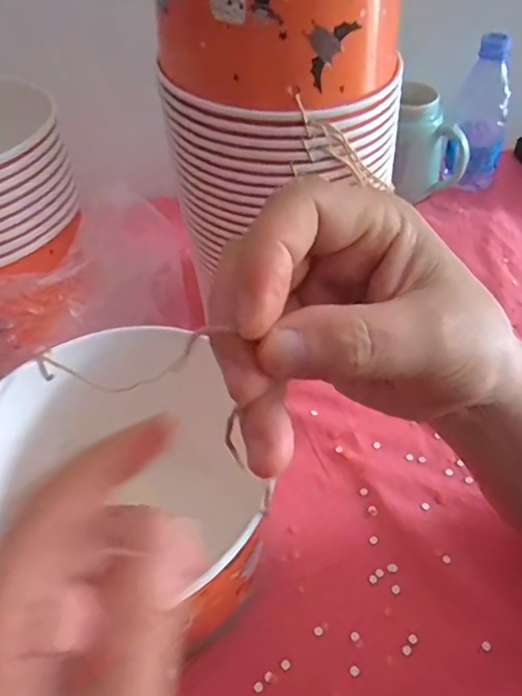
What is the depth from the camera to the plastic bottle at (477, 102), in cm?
61.9
